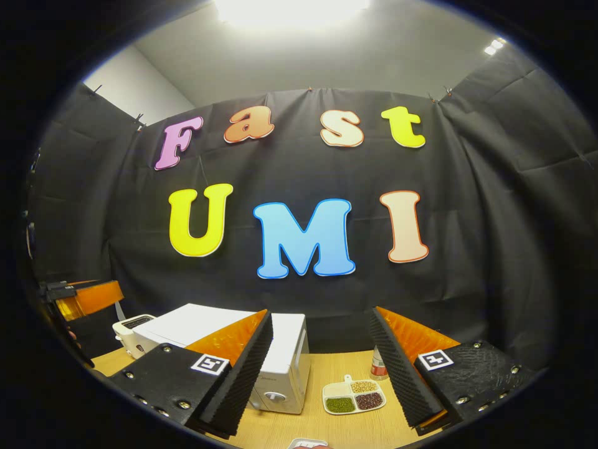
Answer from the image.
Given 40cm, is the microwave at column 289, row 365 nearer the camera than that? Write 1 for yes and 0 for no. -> 1
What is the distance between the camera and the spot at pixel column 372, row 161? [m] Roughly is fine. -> 0.71m.
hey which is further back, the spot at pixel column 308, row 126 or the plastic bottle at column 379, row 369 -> The spot at pixel column 308, row 126.
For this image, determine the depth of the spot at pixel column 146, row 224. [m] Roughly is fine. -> 0.72m.
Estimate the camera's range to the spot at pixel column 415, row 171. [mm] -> 682mm.
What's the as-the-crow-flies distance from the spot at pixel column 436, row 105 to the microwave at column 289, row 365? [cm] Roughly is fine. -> 131cm.
